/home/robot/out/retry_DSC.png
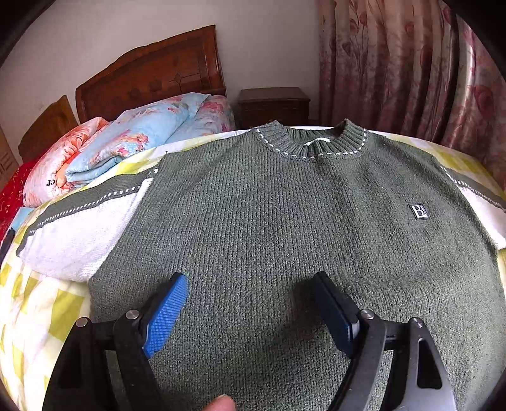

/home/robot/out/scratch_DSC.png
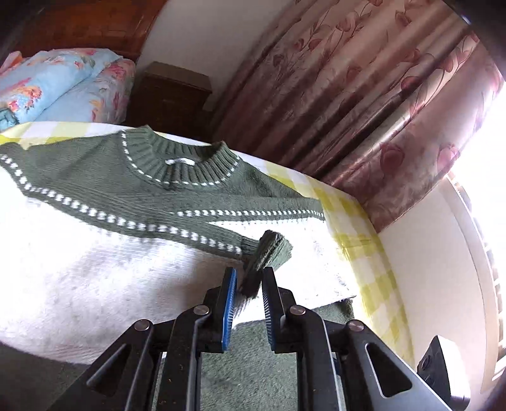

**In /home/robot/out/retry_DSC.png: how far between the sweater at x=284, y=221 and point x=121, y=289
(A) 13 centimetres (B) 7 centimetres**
A

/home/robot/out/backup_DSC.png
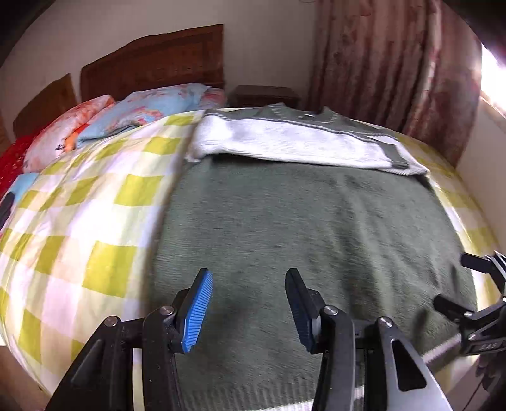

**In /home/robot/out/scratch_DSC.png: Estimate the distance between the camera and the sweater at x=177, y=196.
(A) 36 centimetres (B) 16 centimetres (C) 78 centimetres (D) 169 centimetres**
B

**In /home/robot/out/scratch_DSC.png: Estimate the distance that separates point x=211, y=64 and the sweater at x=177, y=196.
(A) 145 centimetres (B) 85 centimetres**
A

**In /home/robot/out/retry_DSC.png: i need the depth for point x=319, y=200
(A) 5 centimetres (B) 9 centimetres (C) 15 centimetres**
C

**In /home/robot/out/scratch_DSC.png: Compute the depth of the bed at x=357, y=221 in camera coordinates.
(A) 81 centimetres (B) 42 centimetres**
B

